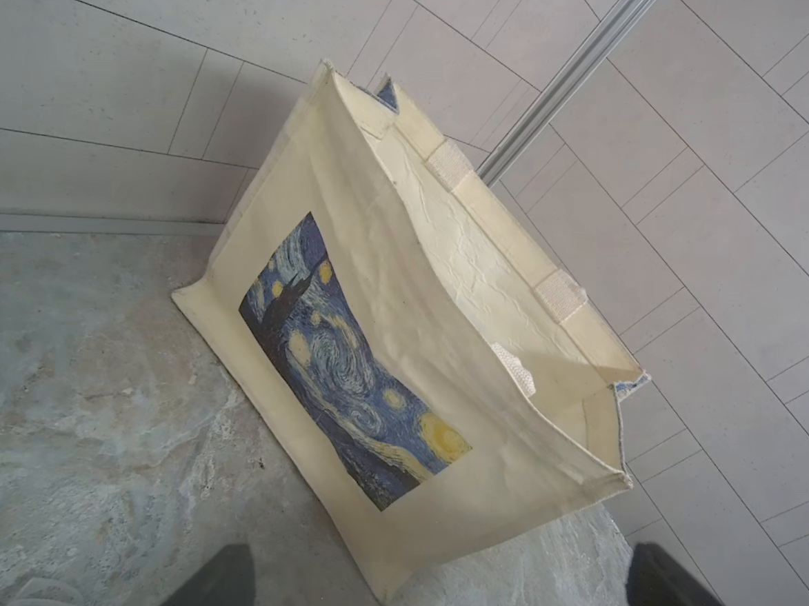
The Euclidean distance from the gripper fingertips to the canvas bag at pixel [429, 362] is 22.1 centimeters.
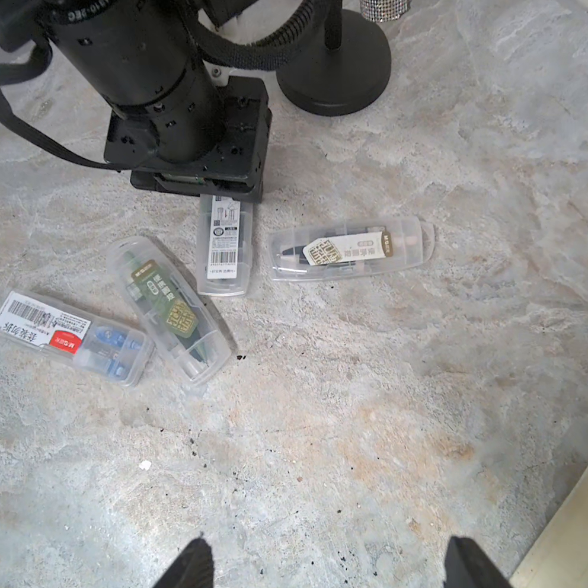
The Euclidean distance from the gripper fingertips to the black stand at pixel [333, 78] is 40.3 centimeters.
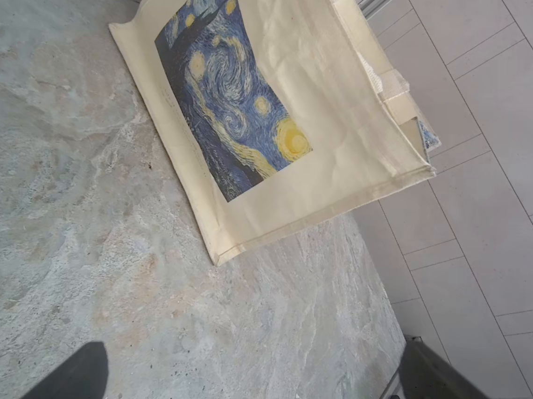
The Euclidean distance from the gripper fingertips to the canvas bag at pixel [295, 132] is 22.4 centimeters.
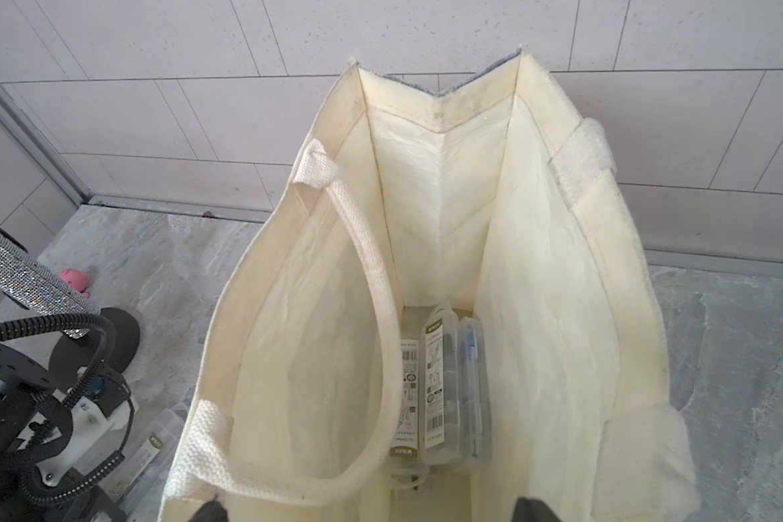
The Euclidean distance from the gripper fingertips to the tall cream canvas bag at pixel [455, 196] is 28.4 centimeters.
